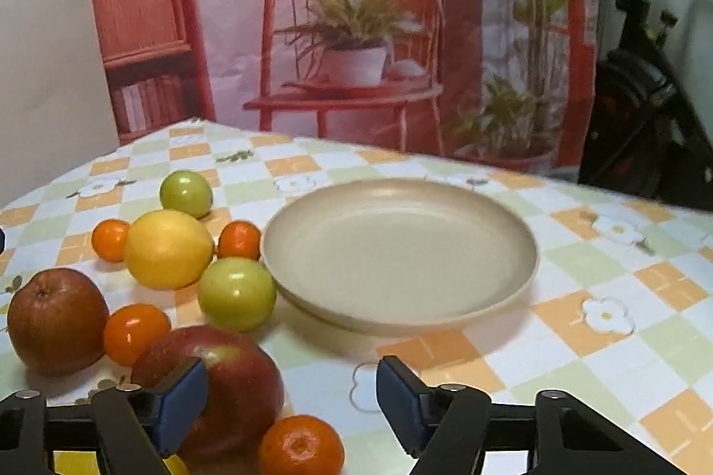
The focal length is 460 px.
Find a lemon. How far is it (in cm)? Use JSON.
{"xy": [168, 257], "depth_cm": 30.1}
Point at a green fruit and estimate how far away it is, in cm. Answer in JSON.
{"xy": [237, 294], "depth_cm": 26.5}
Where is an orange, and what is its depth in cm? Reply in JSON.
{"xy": [302, 453], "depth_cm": 17.6}
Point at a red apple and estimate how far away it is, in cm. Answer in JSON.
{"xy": [230, 398], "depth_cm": 18.3}
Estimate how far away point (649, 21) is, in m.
0.849
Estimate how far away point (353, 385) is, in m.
0.240
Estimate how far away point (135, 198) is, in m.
0.476
